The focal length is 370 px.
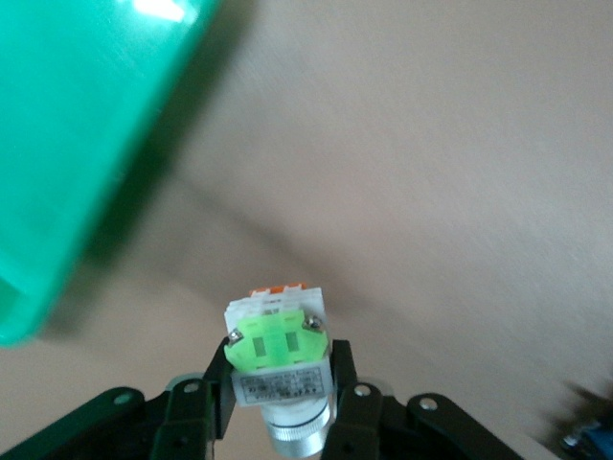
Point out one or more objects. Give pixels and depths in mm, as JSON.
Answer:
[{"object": "pale button", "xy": [281, 359], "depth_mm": 130}]

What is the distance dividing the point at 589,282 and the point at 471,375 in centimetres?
7.4

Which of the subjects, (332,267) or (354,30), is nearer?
(354,30)

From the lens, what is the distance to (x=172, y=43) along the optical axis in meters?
0.160

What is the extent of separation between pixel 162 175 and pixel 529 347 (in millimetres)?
213

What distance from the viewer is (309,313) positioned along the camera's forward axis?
0.438 feet

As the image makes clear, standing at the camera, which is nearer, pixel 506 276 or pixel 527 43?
pixel 527 43

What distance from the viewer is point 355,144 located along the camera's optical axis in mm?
182

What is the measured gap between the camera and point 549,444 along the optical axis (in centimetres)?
19.9

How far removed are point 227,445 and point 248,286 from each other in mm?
107

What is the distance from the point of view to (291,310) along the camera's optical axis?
130mm

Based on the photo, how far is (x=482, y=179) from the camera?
0.177 meters

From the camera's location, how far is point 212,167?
0.639 feet

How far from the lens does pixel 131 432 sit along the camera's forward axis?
0.104 metres

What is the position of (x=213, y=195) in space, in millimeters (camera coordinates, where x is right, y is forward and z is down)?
(-51, 198, -20)

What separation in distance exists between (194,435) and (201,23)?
0.522 ft

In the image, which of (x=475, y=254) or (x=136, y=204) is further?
(x=136, y=204)

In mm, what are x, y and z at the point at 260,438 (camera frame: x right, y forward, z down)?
(-30, 225, 125)
